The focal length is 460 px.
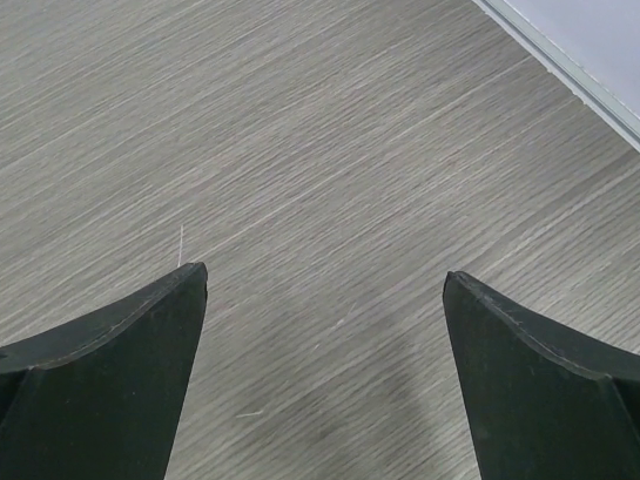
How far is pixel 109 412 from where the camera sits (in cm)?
8.9

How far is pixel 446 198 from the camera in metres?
0.24

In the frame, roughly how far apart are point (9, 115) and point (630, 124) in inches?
15.36

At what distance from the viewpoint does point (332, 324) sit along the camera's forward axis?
0.22 m

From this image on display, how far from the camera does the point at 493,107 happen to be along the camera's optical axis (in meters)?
0.26

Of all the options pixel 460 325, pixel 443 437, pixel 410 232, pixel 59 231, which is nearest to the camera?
pixel 460 325

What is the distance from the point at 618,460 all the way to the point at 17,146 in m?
0.34

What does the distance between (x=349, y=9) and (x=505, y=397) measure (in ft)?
0.91

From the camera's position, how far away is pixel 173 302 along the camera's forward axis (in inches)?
4.81

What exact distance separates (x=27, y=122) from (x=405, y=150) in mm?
246

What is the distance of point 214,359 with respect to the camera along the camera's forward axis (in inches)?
8.91

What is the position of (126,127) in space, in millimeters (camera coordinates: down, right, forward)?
(-71, -122, 289)

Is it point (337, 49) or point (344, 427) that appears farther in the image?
point (337, 49)

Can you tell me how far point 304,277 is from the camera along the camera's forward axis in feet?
0.77

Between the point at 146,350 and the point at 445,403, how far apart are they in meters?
0.14

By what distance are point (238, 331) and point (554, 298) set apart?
15.3 cm

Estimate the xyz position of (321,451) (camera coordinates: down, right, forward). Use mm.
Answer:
(93, 1, 204)

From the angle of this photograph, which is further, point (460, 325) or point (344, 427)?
point (344, 427)

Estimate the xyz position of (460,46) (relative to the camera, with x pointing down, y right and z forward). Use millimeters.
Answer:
(-120, 87, 277)

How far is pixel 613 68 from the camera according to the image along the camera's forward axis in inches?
10.44

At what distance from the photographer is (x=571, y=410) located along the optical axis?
0.07m

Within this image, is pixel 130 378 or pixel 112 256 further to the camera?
pixel 112 256

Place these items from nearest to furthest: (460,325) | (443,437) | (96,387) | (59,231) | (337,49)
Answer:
1. (96,387)
2. (460,325)
3. (443,437)
4. (59,231)
5. (337,49)
